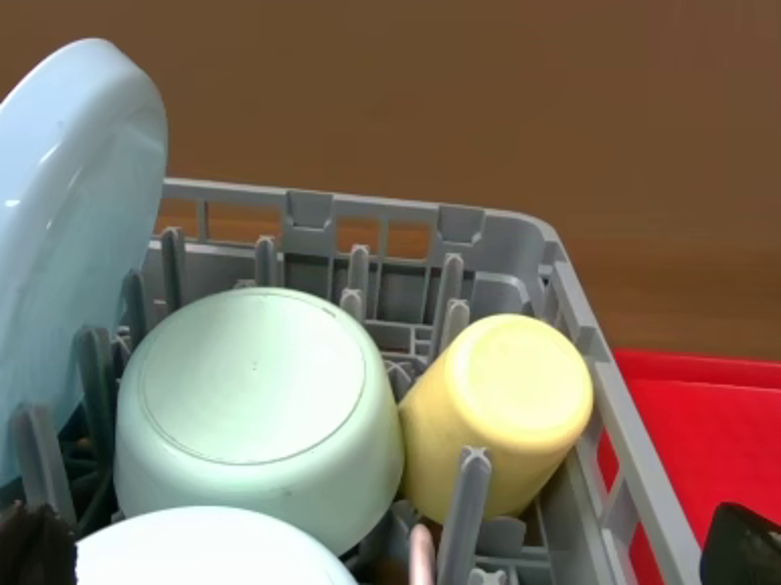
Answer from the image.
the light blue plate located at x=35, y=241 target offset from fingertips ... 96 mm to the left, 10 mm up, 97 mm forward.
